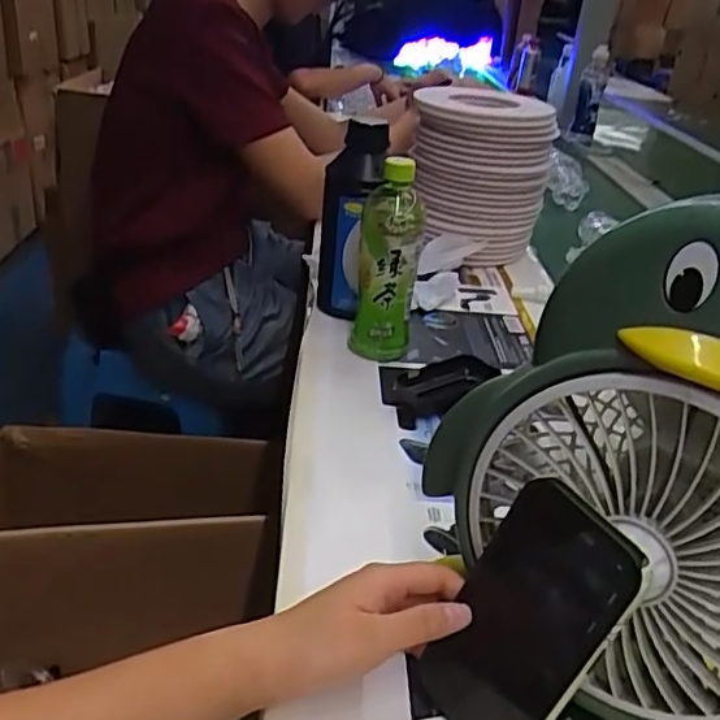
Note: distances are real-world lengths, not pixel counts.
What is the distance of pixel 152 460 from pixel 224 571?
552 millimetres

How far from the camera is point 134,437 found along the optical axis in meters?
1.223

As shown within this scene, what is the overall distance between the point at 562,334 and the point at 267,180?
2.738 ft

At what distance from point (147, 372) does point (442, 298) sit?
0.596 meters

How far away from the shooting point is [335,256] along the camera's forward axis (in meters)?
0.810

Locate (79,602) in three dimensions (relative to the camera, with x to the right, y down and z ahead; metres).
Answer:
(-0.271, 0.234, 0.702)

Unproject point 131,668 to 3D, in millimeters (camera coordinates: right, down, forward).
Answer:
(-116, 157, 369)

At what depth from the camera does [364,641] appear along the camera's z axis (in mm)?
378

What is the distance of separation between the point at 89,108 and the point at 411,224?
102.8 centimetres

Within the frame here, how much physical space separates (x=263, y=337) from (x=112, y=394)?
0.349 m

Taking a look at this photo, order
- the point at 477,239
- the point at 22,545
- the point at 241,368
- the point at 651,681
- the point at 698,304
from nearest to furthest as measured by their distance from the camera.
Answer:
the point at 698,304
the point at 651,681
the point at 22,545
the point at 477,239
the point at 241,368

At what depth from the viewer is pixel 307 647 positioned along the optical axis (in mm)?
374

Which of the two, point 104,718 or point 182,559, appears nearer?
point 104,718

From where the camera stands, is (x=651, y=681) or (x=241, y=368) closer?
(x=651, y=681)

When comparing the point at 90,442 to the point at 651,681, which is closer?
the point at 651,681

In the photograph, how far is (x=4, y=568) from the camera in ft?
2.227

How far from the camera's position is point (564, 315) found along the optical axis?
14.68 inches

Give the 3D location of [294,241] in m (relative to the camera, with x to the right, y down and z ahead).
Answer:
(-0.119, -0.215, 1.314)

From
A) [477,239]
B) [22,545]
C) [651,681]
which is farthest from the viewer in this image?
[477,239]

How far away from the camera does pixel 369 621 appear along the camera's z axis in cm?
38.2

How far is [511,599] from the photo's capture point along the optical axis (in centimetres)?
45.7

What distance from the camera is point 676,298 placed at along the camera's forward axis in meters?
0.334

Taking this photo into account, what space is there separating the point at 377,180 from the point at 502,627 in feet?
1.495
